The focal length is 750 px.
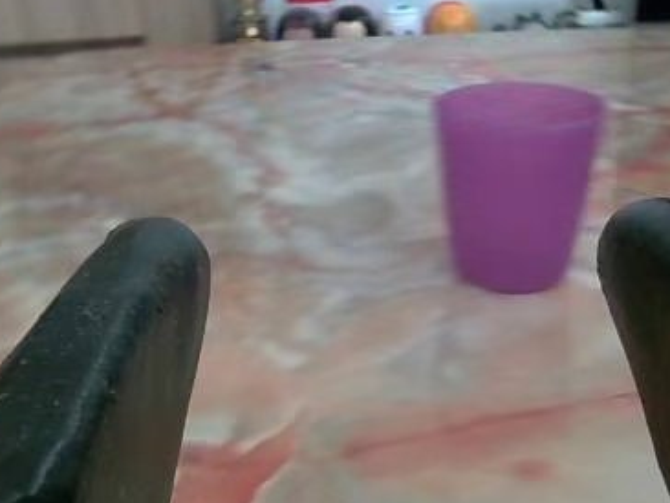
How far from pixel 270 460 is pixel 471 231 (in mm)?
134

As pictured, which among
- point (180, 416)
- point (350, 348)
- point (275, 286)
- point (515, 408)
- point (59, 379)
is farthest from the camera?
point (275, 286)

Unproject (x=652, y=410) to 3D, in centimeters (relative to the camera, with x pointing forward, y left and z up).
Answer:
(9.4, -4.0, -2.0)

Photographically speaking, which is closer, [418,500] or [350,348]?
[418,500]

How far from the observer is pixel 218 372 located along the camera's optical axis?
0.293 m

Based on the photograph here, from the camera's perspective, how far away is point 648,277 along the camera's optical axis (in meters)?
0.090

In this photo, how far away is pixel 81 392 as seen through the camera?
65 mm

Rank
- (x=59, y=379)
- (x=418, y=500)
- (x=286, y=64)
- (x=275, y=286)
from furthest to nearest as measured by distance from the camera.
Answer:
(x=286, y=64) → (x=275, y=286) → (x=418, y=500) → (x=59, y=379)

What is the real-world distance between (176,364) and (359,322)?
0.232m

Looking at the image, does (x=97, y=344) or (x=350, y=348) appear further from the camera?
(x=350, y=348)

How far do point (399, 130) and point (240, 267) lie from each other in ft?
0.782

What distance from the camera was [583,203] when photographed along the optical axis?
32.1cm

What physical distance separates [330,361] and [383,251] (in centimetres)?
9.9

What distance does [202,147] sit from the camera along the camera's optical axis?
1.820 ft

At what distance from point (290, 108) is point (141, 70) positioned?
245 millimetres

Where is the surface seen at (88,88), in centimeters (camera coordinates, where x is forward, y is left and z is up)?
(75.1, 24.8, 16.4)

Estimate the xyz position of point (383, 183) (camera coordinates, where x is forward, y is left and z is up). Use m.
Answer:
(0.466, -0.031, 0.042)

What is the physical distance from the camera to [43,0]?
1.016 m

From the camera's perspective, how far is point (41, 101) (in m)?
0.715

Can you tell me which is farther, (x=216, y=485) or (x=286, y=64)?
(x=286, y=64)

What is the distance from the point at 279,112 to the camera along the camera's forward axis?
2.062 ft

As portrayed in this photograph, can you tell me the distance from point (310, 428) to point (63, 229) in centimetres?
23.5

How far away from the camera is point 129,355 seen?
7.1 cm
